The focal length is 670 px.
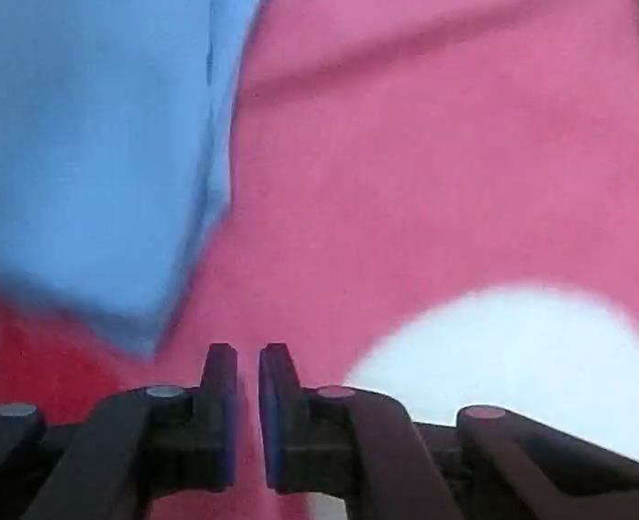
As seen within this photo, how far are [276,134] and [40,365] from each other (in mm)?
100

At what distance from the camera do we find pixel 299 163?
0.677 feet

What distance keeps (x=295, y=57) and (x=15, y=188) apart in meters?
0.100

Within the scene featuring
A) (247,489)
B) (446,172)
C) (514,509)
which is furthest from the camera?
(446,172)

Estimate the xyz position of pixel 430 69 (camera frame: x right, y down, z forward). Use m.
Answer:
(0.039, -0.064, 0.222)

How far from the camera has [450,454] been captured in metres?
0.088

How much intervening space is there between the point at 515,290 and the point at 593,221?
0.037 meters

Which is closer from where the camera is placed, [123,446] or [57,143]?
[123,446]

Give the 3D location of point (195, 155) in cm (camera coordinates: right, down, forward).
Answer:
(-3.4, -2.9, 18.2)

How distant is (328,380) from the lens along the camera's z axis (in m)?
0.186

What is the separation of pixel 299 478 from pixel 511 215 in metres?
0.137

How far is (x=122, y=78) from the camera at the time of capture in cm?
19.1

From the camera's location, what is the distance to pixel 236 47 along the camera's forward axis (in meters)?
0.204

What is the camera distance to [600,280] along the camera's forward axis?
20.1 centimetres

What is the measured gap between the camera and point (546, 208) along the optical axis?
208 millimetres

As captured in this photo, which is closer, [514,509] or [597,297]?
[514,509]

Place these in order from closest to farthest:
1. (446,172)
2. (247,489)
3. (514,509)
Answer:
(514,509)
(247,489)
(446,172)

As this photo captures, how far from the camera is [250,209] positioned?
201 mm

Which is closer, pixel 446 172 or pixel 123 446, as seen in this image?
pixel 123 446

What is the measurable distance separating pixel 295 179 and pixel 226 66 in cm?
4.1

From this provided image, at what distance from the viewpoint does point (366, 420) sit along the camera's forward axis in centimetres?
9.1

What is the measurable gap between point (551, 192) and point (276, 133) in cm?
9.0

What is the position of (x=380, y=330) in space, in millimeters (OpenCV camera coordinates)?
(18, 20, 192)
